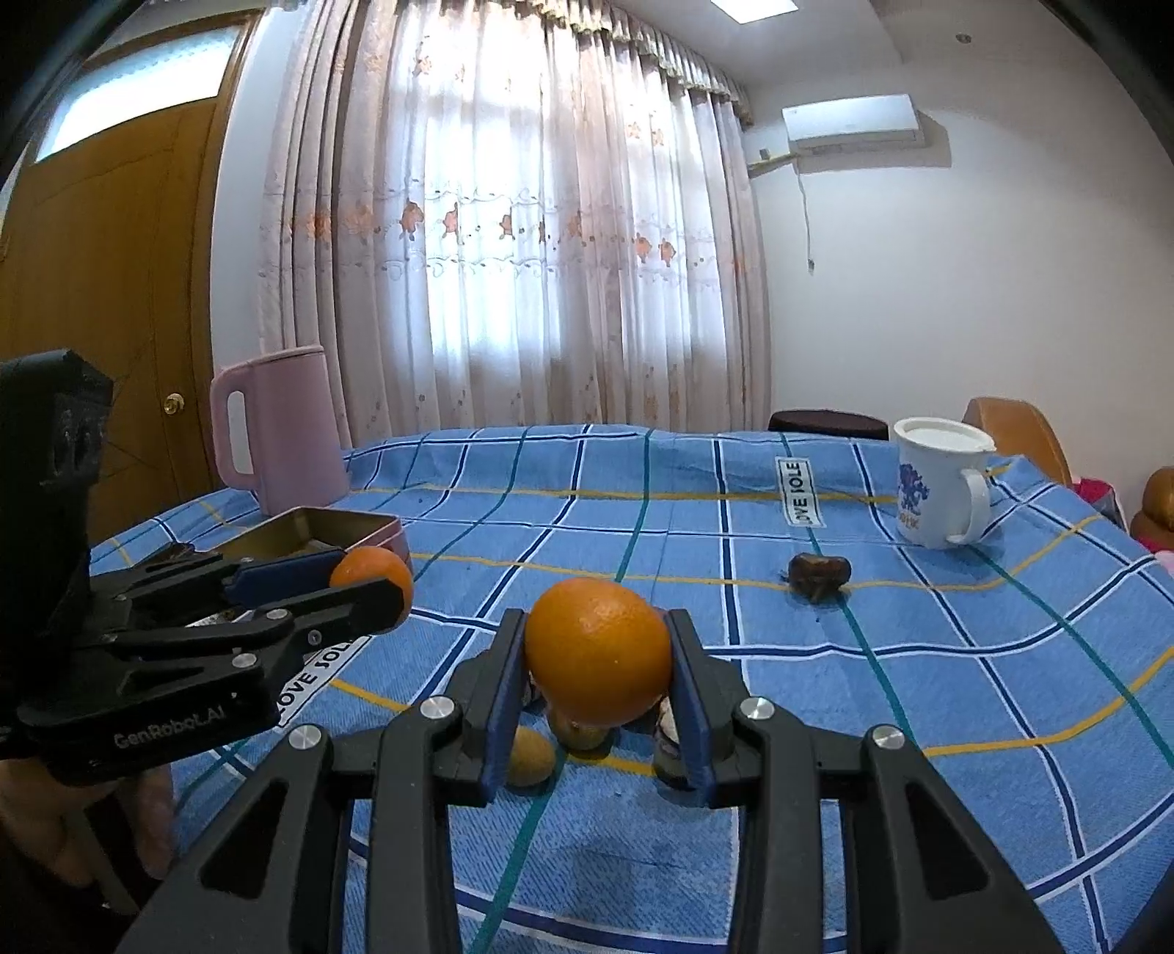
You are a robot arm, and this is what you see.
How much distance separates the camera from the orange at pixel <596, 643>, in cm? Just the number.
9.6
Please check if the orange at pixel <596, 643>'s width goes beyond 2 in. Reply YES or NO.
NO
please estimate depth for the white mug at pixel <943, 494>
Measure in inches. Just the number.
11.2
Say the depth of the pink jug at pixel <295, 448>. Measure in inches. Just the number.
19.1
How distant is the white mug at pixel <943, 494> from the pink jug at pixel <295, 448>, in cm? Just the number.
70.0
